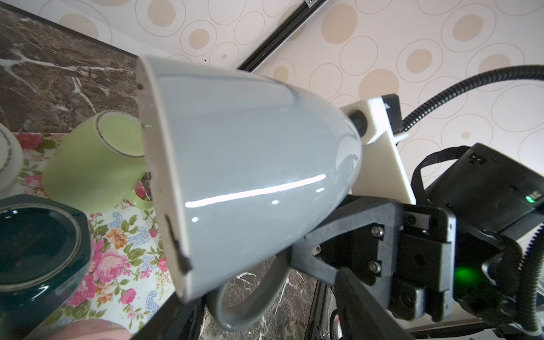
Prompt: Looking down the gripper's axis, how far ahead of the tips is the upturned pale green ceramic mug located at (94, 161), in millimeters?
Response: 110 mm more.

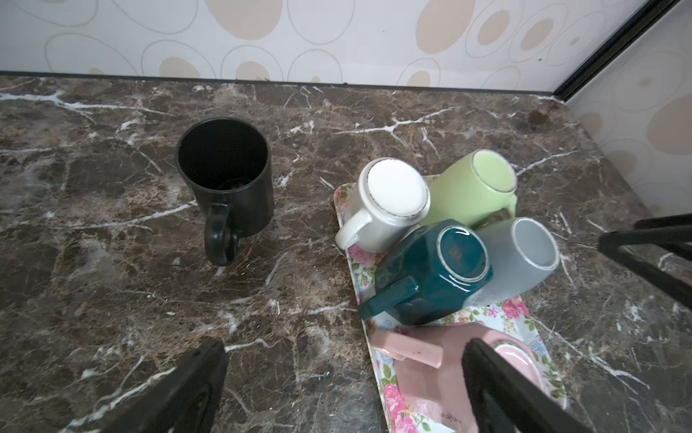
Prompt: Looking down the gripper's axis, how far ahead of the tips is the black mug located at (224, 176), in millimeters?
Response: 218 mm more.

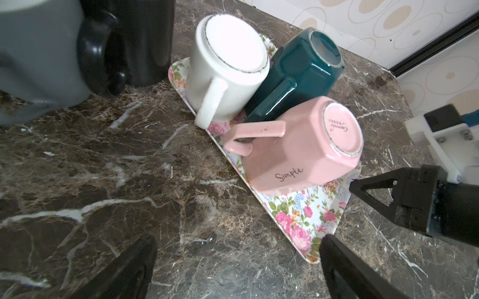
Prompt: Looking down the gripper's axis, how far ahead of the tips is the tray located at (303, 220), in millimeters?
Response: 104 mm more.

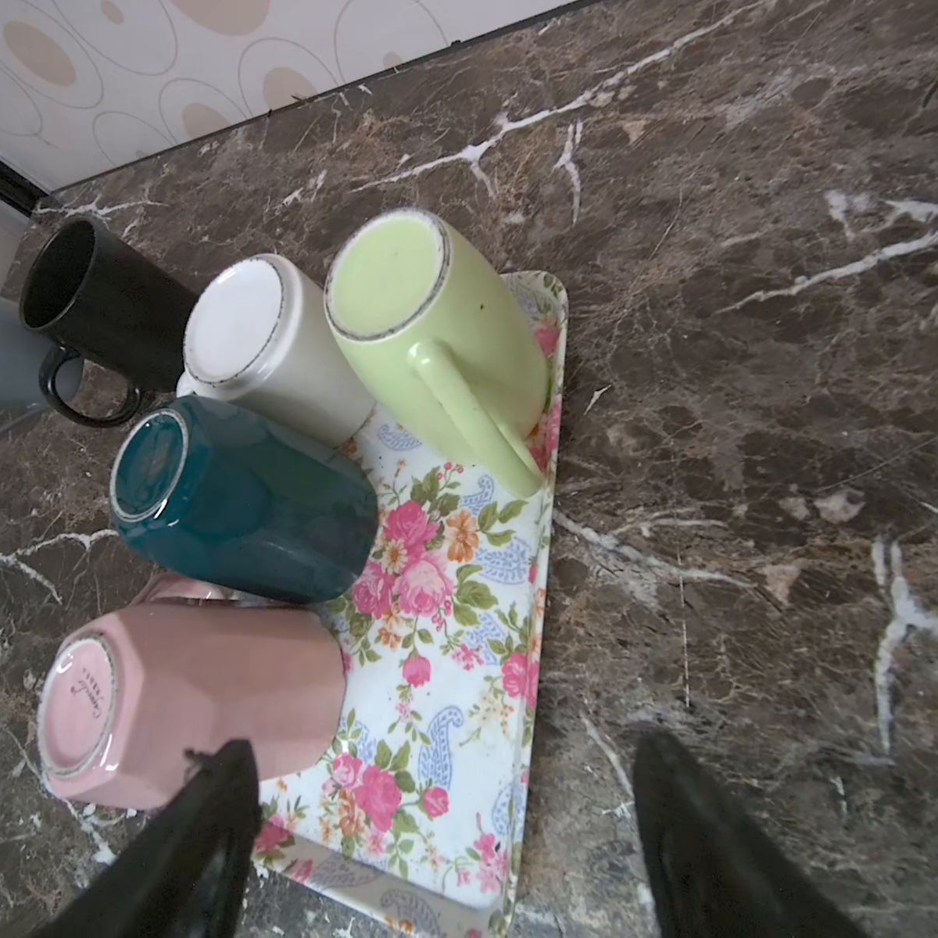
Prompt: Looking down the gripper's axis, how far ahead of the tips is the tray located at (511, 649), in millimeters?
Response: 122 mm more.

